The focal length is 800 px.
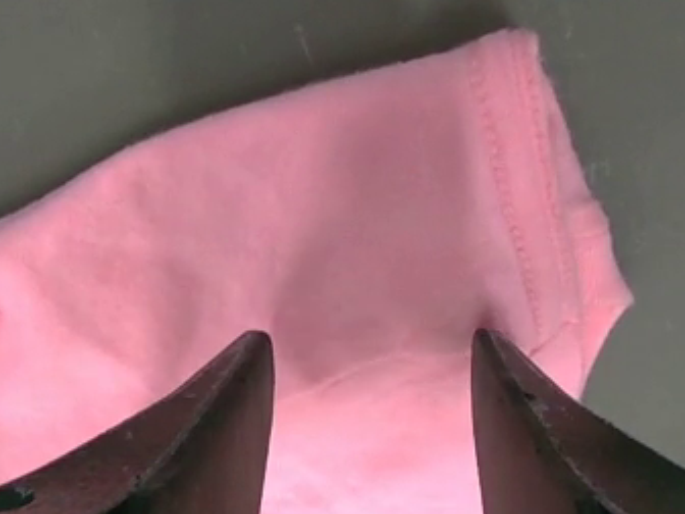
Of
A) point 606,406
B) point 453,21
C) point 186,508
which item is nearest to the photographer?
point 186,508

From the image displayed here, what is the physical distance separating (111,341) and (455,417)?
2.76 inches

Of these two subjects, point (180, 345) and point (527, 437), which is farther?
point (180, 345)

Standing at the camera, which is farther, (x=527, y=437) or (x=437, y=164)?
(x=437, y=164)

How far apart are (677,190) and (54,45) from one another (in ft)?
0.39

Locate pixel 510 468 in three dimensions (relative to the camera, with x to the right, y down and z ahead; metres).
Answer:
(0.022, 0.028, 0.104)

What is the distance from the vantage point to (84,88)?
0.14 metres

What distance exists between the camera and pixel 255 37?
0.14 m

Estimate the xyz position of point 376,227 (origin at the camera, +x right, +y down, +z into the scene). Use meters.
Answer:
(0.006, -0.006, 0.149)

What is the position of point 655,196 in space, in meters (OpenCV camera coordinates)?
(0.062, -0.012, 0.156)

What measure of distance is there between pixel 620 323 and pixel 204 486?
10.8 centimetres

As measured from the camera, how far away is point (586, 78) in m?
0.14

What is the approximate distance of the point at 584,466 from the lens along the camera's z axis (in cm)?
8.4

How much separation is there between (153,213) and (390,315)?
4.8 cm

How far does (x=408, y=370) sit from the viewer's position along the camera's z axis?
15.9 cm

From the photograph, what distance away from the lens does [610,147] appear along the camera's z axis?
0.15 meters

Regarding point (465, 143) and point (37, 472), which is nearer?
point (37, 472)

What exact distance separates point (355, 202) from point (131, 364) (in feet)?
0.17

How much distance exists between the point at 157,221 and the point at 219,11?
3.9cm

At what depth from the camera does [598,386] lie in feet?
0.57

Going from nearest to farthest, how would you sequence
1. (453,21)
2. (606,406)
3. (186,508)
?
(186,508) < (453,21) < (606,406)

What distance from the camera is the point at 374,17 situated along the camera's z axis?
140 millimetres

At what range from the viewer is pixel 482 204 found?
14.7 centimetres
